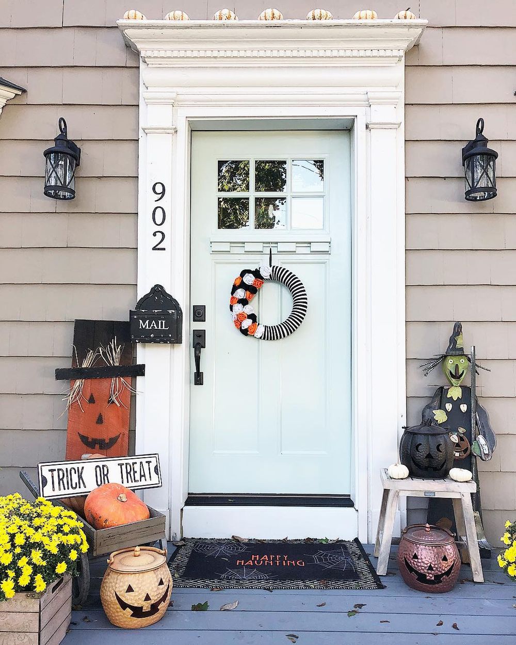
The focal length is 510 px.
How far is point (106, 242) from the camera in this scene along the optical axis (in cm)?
270

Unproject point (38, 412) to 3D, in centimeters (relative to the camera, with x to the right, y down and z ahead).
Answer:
(-115, 47, 269)

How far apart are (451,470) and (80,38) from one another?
284 cm

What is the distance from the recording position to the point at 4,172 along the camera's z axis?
107 inches

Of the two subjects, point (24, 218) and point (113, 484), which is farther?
point (24, 218)

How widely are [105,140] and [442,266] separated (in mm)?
1890

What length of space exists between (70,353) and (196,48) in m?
1.71

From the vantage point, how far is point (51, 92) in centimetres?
273

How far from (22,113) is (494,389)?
2.86 metres

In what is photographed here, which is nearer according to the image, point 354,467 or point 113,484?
point 113,484

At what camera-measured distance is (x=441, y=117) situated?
2680mm

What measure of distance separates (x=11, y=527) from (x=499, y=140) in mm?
2813

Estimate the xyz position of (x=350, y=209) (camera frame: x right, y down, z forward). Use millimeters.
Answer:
(512, -626, 2834)

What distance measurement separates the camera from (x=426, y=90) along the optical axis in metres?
2.68

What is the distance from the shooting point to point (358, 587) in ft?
7.02

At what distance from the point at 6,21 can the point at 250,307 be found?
6.59 feet

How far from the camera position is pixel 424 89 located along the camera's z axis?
2.68 m

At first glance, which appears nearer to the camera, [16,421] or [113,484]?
[113,484]

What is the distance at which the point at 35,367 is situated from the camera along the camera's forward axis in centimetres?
270

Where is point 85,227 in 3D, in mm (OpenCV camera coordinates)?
(-909, -500, 2711)

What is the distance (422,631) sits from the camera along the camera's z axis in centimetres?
184
